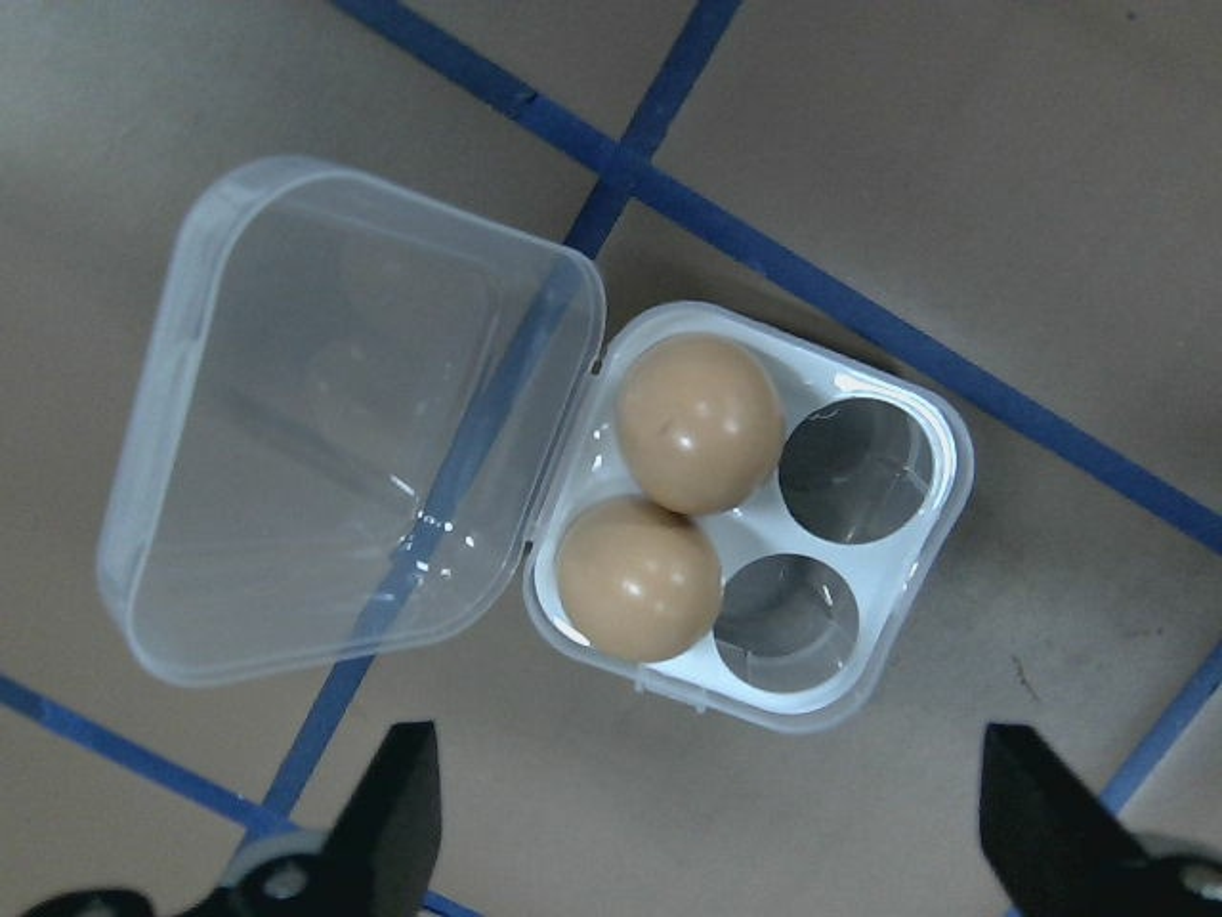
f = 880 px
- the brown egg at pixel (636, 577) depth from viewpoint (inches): 8.4
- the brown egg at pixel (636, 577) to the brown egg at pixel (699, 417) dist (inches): 1.7
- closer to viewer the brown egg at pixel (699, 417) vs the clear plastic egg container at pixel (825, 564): brown egg
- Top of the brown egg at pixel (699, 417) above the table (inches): 2.3
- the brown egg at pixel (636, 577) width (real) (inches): 1.7
